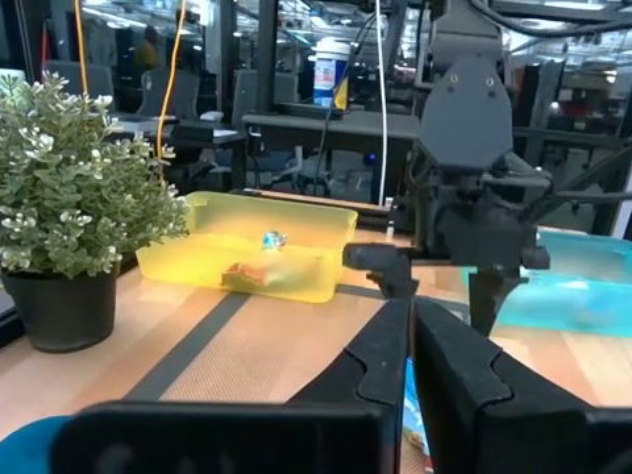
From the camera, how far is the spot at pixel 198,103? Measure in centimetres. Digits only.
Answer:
327.2
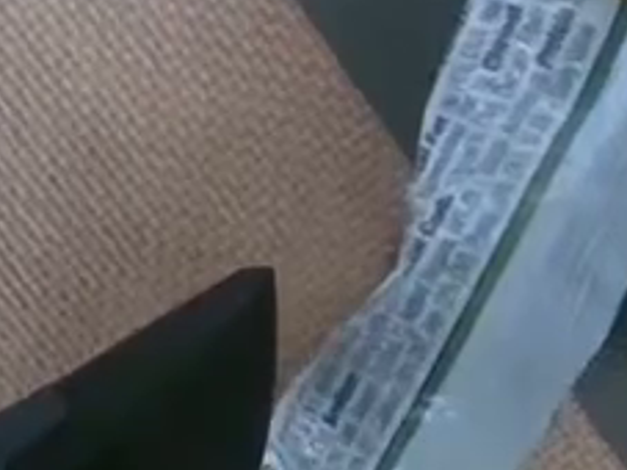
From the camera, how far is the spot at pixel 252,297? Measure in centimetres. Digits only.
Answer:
10.4
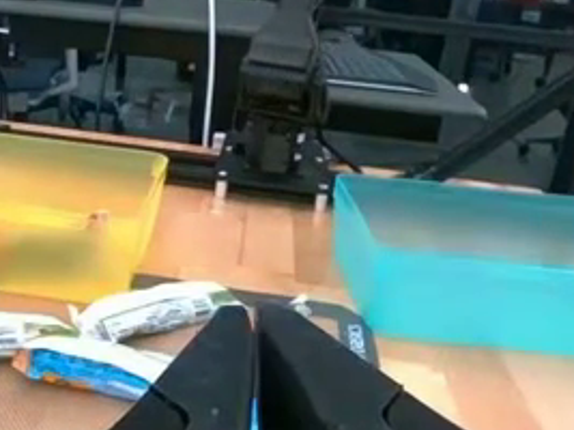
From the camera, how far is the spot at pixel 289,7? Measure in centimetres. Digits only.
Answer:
71.9
